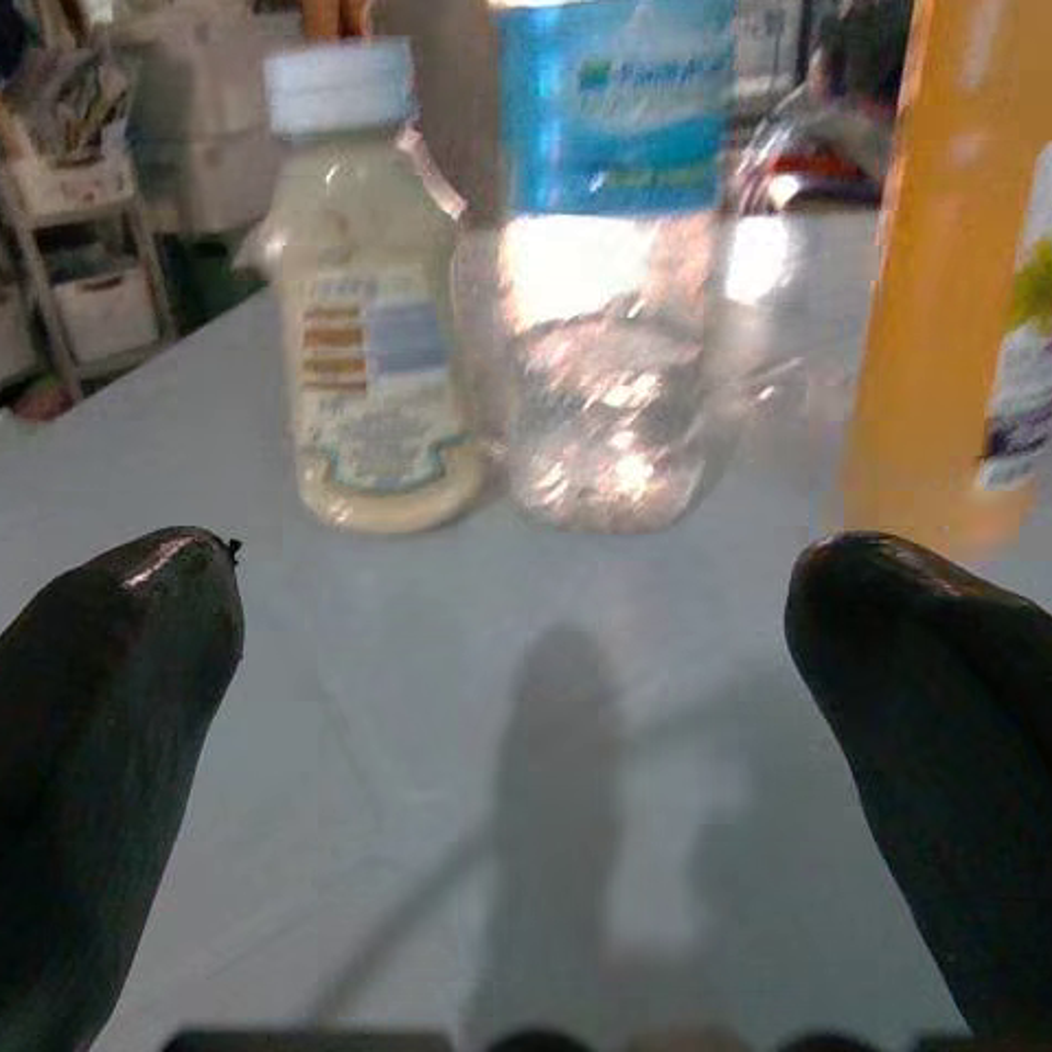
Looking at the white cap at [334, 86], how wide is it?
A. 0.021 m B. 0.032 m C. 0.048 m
A
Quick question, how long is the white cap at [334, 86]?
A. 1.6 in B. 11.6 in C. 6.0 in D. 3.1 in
A
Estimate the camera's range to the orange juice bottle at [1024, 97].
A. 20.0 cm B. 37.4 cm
A
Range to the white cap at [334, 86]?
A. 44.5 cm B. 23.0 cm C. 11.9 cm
B
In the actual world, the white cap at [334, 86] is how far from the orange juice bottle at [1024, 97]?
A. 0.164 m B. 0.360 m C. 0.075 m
A
